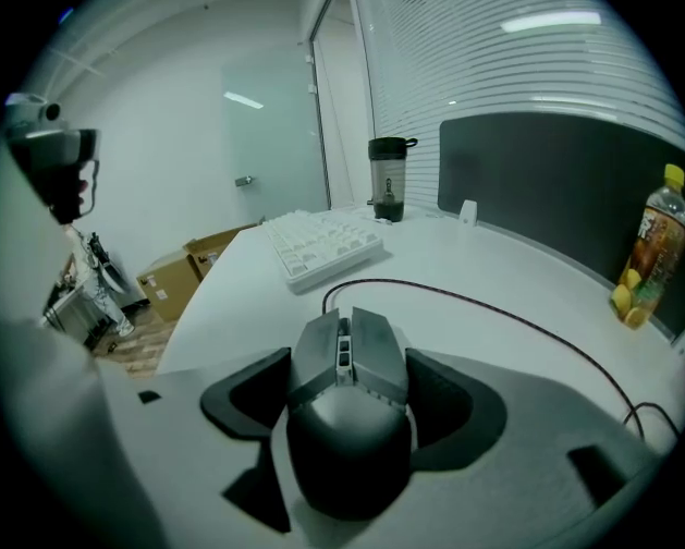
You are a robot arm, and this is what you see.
Estimate the distance that separates the keyboard near (322, 241) and the spot at pixel (219, 166). (Unit: centimetres) A rough figure will do. Reply in plain English. -> I get 187 cm.
Determine whether the keyboard near (322, 241) is positioned at a distance of less than 56 cm from the camera. Write 1 for yes and 0 for no. -> 1
Tell me how far into the scene the spot at pixel (197, 208) sits, measured from the camera. (Unit: centimetres) A rough figure will do. Reply in plain English. -> The spot at pixel (197, 208) sits about 135 cm away.
quick q: the spot at pixel (408, 205) under 74 cm from the cam? Write 1 for yes and 0 for no. -> 1
How far is the spot at pixel (219, 166) from where the picture was taken in centimetres? A rough figure will do. Reply in plain English. -> I'd estimate 122 cm.
Of the spot at pixel (268, 135) and the spot at pixel (340, 191), which lies nearer to the camera? Reply in plain English. -> That would be the spot at pixel (268, 135).
What is the Euclidean distance between the spot at pixel (197, 208) and the spot at pixel (340, 191) in centimetres? A rough figure will do. Reply in plain English. -> Somewhere around 161 cm.
How much is the distance from the spot at pixel (268, 135) to the spot at pixel (237, 163) in centimetres? A rough figure will do. Reply in plain English. -> The distance is about 41 cm.
